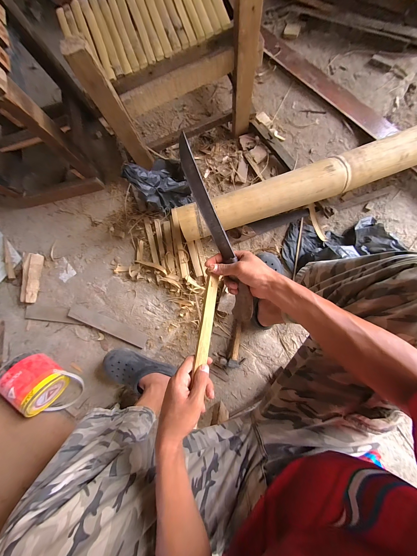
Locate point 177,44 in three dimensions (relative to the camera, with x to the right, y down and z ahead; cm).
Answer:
(-7.9, -58.7, 50.2)

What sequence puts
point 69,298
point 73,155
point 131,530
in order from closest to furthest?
point 131,530 < point 73,155 < point 69,298

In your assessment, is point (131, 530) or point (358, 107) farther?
point (358, 107)

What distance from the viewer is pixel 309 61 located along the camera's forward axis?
2.602ft

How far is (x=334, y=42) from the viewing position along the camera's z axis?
2.629 feet

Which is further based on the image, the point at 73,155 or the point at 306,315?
the point at 73,155

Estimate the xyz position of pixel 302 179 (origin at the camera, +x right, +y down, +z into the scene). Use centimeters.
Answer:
(28.8, -30.4, 61.4)

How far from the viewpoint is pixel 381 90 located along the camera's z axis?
29.27 inches

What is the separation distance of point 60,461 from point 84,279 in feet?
1.92

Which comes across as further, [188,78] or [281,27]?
[281,27]

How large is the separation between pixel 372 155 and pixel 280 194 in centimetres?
29.7

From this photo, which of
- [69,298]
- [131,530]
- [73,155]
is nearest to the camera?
[131,530]

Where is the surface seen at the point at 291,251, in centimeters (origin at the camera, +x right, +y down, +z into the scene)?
(31.1, -9.8, 75.4)

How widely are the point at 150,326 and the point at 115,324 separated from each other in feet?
0.45

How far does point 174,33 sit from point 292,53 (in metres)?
0.57

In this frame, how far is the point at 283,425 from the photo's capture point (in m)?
0.37

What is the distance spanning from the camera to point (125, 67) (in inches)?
20.34

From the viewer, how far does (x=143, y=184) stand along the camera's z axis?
590 millimetres

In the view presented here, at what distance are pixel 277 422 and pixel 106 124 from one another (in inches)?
34.12

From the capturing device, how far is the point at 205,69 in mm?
560

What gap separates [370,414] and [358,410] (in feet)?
0.05

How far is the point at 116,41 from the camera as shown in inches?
20.83

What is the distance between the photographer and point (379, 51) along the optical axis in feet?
2.46
